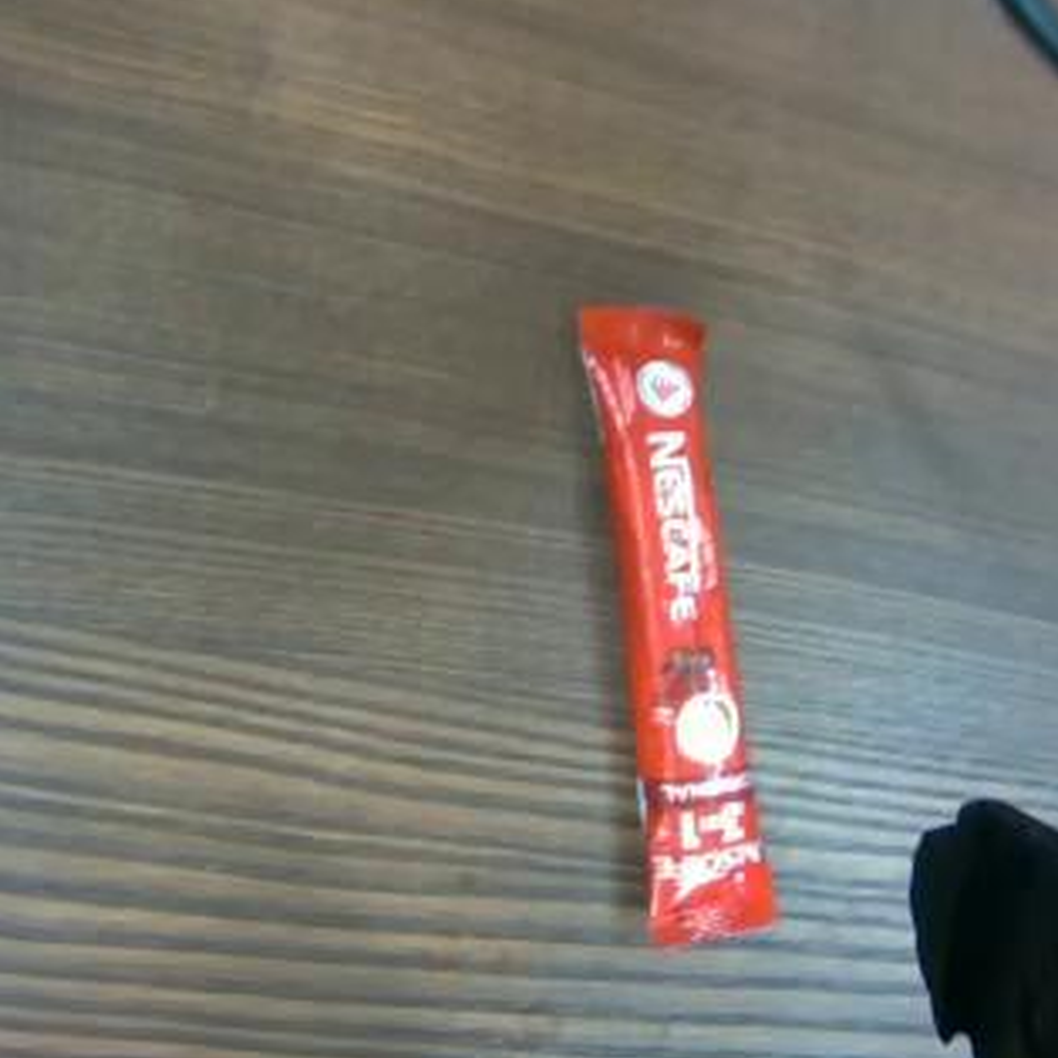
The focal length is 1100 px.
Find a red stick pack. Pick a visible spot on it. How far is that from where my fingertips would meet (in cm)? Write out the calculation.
Where the fingertips would meet: pixel (412, 862), depth ≈ 9.5 cm
Red stick pack: pixel (641, 341), depth ≈ 27.9 cm
Ahead = object depth - fingertip depth = 27.9 - 9.5 = 18.4 cm
Right of the fingertips ≈ 5.7 cm
Down from the fingertips ≈ -6.8 cm
Distance = sqrt(ahead^2 + right^2 + down^2) = sqrt(18.4^2 + 5.7^2 + (-6.8)^2) = 20.4 cm
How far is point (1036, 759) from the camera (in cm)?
30.1
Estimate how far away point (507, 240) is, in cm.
28.1
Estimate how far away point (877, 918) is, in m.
0.28
